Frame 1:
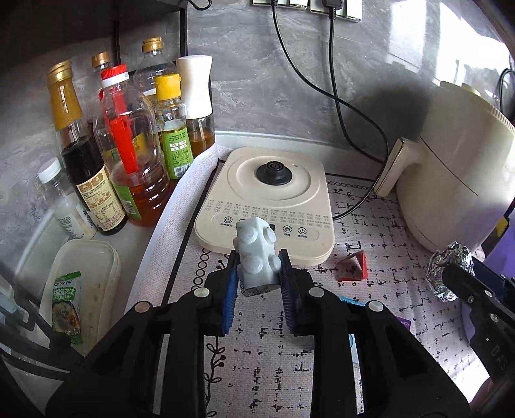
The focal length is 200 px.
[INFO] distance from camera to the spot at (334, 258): 9.2 in.
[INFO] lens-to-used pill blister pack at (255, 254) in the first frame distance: 4.0 in.
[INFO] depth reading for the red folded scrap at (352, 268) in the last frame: 8.8 in.
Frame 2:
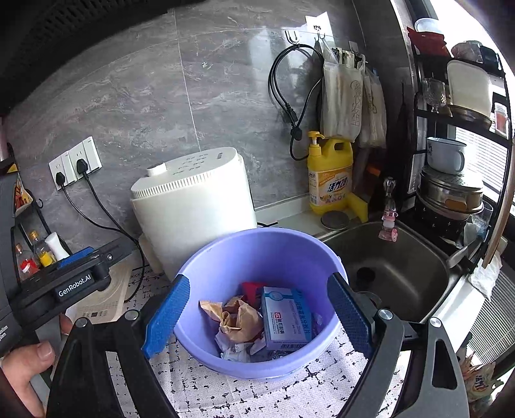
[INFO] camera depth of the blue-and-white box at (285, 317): 9.1 in.
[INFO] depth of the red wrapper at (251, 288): 11.4 in.
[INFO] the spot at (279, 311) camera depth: 9.5 in.
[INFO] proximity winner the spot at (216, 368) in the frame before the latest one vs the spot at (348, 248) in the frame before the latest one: The spot at (216, 368) in the frame before the latest one.
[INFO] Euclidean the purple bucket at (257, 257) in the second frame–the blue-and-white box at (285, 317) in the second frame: 3.8 in.
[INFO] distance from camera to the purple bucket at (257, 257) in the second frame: 11.4 in.
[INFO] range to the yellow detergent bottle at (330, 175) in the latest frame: 19.8 in.
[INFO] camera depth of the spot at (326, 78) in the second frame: 15.5 in.
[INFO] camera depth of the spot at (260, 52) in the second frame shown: 14.3 in.
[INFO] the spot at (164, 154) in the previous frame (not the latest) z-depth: 10.6 in.
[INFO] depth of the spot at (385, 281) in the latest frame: 18.8 in.
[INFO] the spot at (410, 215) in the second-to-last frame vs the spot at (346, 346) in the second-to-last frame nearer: The spot at (346, 346) in the second-to-last frame.
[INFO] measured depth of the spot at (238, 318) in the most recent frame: 9.1 in.
